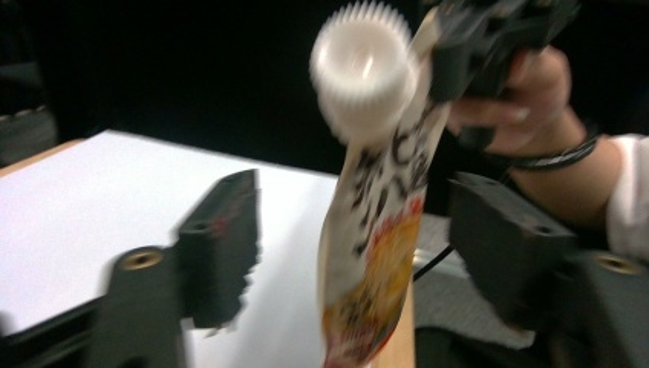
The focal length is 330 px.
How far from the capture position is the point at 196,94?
123.7 cm

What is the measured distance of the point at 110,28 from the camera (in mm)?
1184

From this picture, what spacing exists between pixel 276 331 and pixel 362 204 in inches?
8.40

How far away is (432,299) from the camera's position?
1.198 metres

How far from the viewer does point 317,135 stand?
1.186m

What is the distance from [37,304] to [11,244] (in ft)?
0.331

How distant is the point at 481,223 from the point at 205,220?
0.220 feet

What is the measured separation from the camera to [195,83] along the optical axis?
3.990ft

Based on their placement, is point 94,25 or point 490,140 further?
point 94,25

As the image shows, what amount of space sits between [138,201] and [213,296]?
0.410 metres

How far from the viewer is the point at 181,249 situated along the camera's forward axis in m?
0.072

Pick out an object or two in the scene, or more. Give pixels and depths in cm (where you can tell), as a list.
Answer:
- pouch (378,230): 12.8 cm
- white ribbed cap (365,59)

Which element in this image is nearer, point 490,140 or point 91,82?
point 490,140

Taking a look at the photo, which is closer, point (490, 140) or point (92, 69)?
point (490, 140)

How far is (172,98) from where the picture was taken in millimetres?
1272

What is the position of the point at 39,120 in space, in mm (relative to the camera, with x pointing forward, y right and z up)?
(2034, -1762, 396)

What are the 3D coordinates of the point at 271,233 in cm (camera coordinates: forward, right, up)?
(39.9, -6.4, -5.9)

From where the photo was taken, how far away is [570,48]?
848 millimetres
